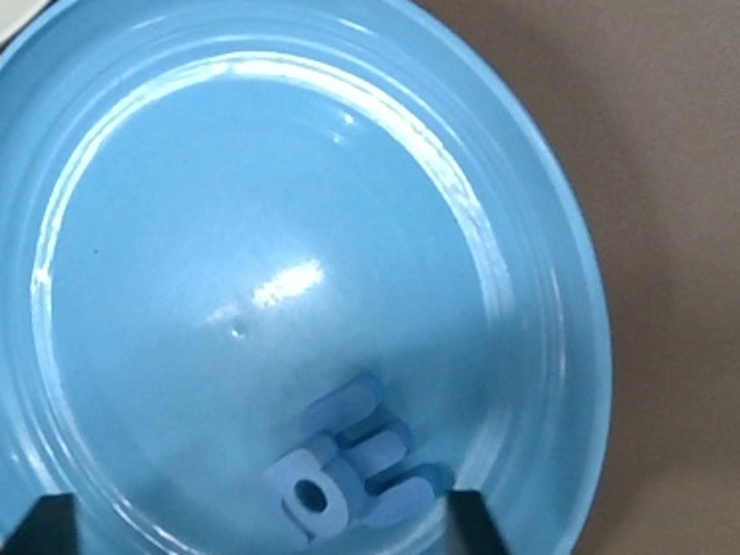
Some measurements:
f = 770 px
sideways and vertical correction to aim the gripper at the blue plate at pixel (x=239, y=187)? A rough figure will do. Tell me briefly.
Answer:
1 centimetre left and 7 centimetres up should do it.
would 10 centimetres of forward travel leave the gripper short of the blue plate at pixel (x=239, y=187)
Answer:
no
